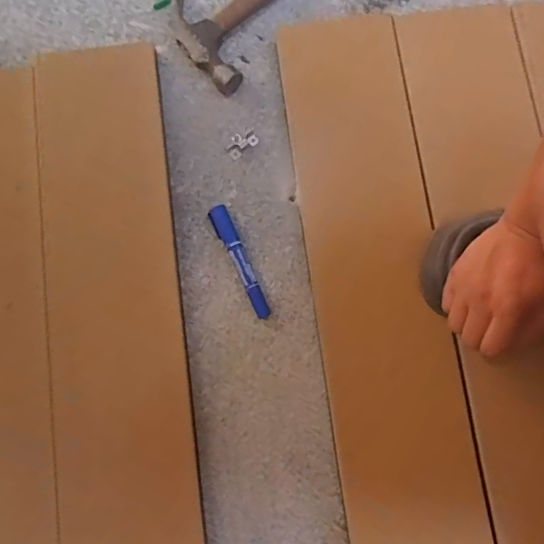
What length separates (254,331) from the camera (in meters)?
0.564

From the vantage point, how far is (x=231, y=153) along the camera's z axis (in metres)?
0.599

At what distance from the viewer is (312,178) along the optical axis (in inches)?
22.15

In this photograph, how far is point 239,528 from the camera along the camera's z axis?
0.524 metres

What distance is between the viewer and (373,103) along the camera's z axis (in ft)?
1.923

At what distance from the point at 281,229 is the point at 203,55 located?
0.236 m

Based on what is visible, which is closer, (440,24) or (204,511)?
(204,511)

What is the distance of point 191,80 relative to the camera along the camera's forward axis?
607mm

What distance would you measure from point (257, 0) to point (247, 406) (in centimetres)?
50.2

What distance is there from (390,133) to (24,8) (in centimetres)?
50.0

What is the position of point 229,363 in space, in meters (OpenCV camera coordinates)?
(-0.049, 0.105, 0.557)

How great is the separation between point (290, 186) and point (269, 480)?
0.339 meters

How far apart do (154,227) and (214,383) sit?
0.637ft

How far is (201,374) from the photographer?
55.6 cm

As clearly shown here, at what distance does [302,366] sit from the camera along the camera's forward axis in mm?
557

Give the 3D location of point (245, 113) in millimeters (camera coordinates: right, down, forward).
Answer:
(-33, -198, 607)

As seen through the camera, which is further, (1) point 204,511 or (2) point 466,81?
(2) point 466,81

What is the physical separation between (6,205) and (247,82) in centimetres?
33.1

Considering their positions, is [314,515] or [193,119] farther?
[193,119]

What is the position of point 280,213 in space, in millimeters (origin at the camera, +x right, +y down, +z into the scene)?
(10, -70, 587)

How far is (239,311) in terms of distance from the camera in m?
0.567
